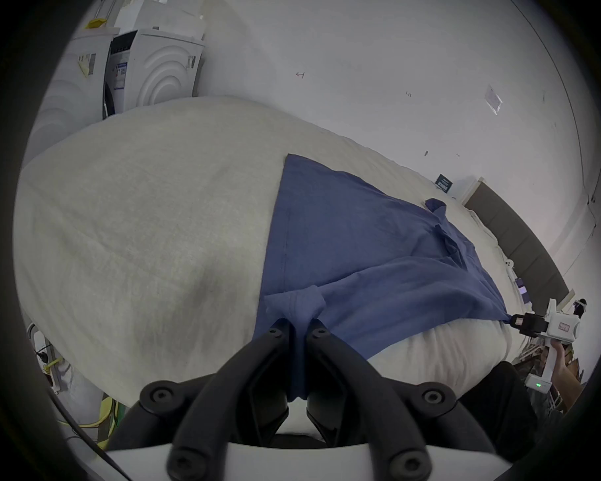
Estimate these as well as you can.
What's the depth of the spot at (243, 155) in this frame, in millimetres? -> It's roughly 303 millimetres from the lens.
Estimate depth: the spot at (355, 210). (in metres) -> That's 0.289 metres.
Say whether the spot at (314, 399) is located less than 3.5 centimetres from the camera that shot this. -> No.
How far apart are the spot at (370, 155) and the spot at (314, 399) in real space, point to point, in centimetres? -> The distance is about 93.0 centimetres.
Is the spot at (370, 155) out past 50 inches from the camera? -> No.
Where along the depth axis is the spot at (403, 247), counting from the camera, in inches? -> 10.5 inches or so.
